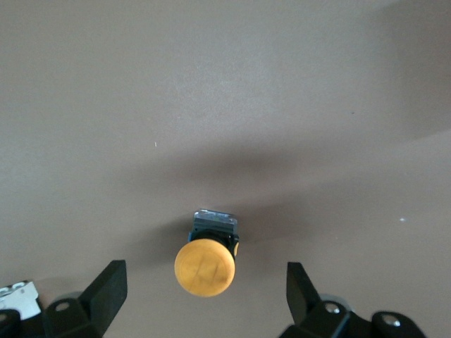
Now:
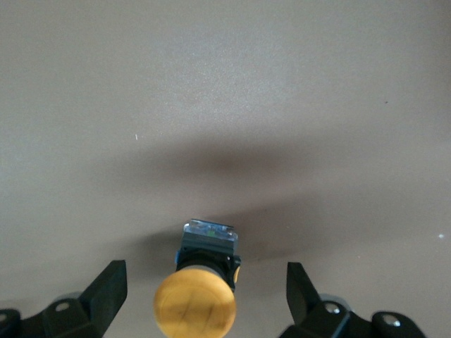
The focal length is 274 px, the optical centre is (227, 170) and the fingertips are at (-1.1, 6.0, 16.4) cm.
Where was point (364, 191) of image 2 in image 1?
[339, 185]
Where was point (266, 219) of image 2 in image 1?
[260, 208]
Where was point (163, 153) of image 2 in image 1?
[177, 156]
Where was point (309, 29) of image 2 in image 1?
[290, 57]
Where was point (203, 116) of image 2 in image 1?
[208, 127]
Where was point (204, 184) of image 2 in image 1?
[209, 180]
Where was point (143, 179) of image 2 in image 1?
[161, 178]
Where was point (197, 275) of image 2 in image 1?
[206, 243]
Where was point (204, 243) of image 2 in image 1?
[210, 225]
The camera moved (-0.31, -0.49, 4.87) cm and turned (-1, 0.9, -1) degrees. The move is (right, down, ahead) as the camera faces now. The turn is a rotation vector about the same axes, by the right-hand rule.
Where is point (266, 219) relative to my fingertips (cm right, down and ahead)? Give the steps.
In image 1: (260, 208)
Lens distortion: small
Without the rotation = (260, 208) rotated by (1, -0.9, 1) degrees = (255, 204)
Shift in y = 204 - 219 = -15 px
Pixels from centre = 204 - 170 = 34 px
Depth = (focal length · move down - pixels from centre · move ahead) / shift = (274 · (-0.49) - 34 · 4.87) / (-15) = (-134.26 - 165.58) / (-15) = -299.84 / (-15) = 20.0 cm
Right of the camera = (x - centre x) · depth / focal length = (266 - 227) · 20.0 / 274 = 2.8 cm
Down from the camera = (y - centre y) · depth / focal length = (219 - 170) · 20.0 / 274 = 3.6 cm
From the fingertips = (right, down, depth) - fingertips = (2.8, 3.6, 20.0) - (-1.1, 6.0, 16.4) = (3.9, -2.4, 3.6) cm
Is that point where the fingertips would close? no
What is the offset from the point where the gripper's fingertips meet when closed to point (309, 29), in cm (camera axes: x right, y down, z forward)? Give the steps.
In image 1: (290, 57)
Lens distortion: small
Without the rotation = (290, 57) rotated by (1, -0.9, 1) degrees = (288, 53)
Shift in y = 53 - 29 = 24 px
Pixels from centre = 53 - 170 = -117 px
Depth = (focal length · move down - pixels from centre · move ahead) / shift = (274 · (-0.49) - (-117) · 4.87) / 24 = (-134.26 - (-569.79)) / 24 = 435.53 / 24 = 18.1 cm
Right of the camera = (x - centre x) · depth / focal length = (309 - 227) · 18.1 / 274 = 5.4 cm
Down from the camera = (y - centre y) · depth / focal length = (29 - 170) · 18.1 / 274 = -9.3 cm
From the fingertips = (right, down, depth) - fingertips = (5.4, -9.3, 18.1) - (-1.1, 6.0, 16.4) = (6.5, -15.3, 1.7) cm
Is that point where the fingertips would close? no
